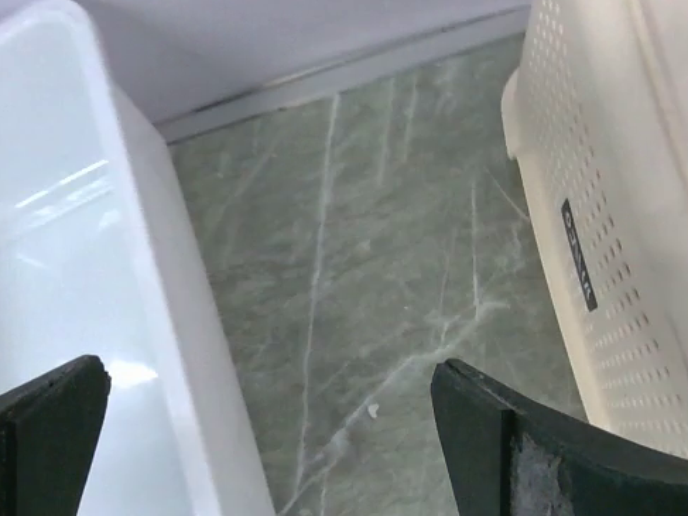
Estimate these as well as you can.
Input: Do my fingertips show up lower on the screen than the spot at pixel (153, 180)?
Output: Yes.
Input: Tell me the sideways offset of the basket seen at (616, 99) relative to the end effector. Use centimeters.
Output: Best guess: 12 cm to the right.
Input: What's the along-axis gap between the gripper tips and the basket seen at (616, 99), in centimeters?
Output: I'd say 11 cm.
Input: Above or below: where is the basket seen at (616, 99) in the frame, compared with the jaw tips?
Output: The basket seen at (616, 99) appears above the jaw tips in the frame.
